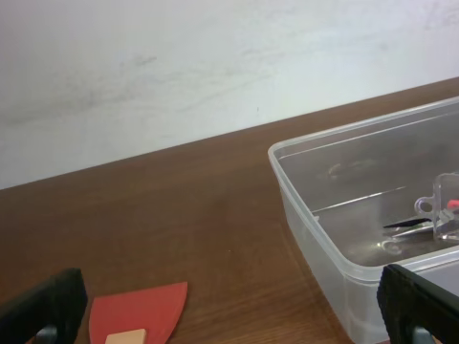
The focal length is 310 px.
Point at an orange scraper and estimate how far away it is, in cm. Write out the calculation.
Pixel: (147, 309)
Opposite edges: (89, 327), (181, 311)
Size in the image = sqrt((181 - 89)^2 + (327 - 311)^2) = 93 px
True size: about 8.4 cm
Depth = focal length * true size / size in the image = 310 * 8.4 / 93 = 28.0 cm
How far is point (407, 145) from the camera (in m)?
0.351
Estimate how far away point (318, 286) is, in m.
0.285
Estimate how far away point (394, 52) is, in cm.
61.8
